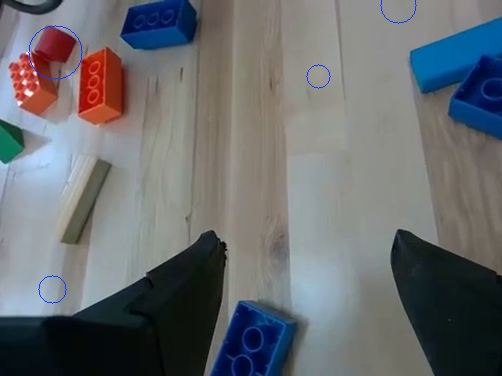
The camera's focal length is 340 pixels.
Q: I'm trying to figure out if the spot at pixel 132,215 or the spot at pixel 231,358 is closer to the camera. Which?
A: The spot at pixel 231,358 is in front.
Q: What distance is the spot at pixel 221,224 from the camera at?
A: Approximately 9.5 inches.
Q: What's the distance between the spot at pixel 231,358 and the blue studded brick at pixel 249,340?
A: Roughly 0.6 inches in a straight line.
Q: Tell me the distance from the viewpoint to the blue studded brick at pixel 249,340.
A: Roughly 7.5 inches.
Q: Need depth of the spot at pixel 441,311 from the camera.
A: 3.0 inches or so.
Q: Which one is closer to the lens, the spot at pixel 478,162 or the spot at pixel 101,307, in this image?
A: It looks like the spot at pixel 101,307 is nearer.
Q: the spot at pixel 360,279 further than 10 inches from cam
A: No
